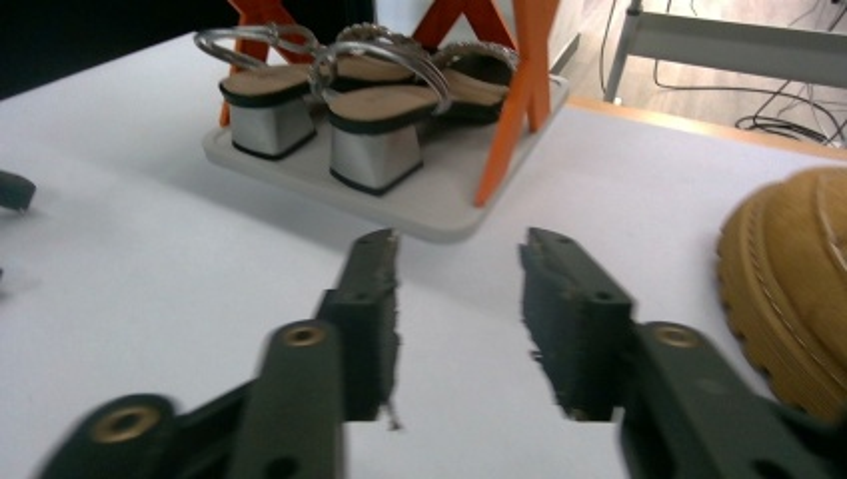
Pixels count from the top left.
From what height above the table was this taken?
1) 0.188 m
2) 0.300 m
1) 0.188 m
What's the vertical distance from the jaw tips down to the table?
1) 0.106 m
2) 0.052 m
1) 0.106 m
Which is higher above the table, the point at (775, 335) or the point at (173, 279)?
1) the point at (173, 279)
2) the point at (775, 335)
2) the point at (775, 335)
